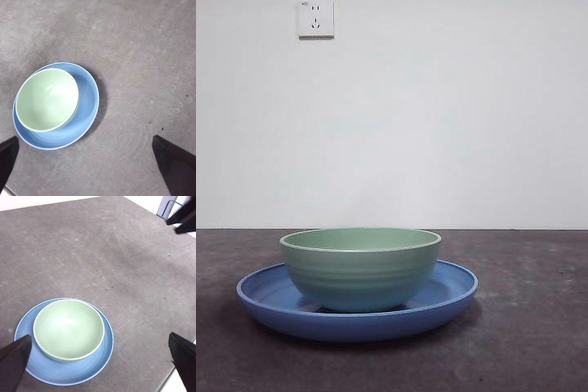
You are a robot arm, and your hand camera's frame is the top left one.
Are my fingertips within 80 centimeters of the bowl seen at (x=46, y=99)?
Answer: yes
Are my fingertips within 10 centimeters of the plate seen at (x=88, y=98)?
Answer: no
